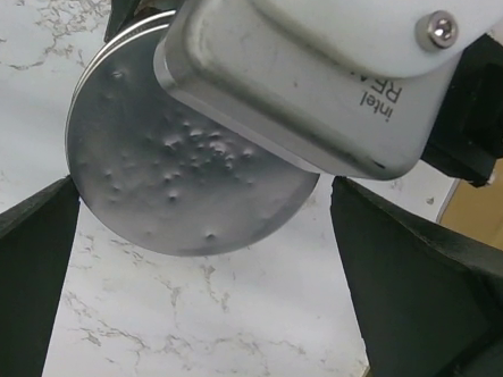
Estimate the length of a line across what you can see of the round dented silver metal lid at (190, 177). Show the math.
True size ≈ 8.0 cm
Opposite edges: (89, 65), (249, 243)
Apparent size = sqrt((249 - 89)^2 + (243 - 65)^2) = 239 px
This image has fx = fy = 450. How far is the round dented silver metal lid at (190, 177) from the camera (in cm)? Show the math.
Distance from the camera = focal length * true size / apparent size = 450 * 8.0 / 239 = 15.1 cm
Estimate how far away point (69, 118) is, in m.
0.136
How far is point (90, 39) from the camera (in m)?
0.227
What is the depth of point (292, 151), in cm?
7.4
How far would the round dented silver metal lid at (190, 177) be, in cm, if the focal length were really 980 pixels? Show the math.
Distance from the camera = focal length * true size / apparent size = 980 * 8.0 / 239 = 32.8 cm
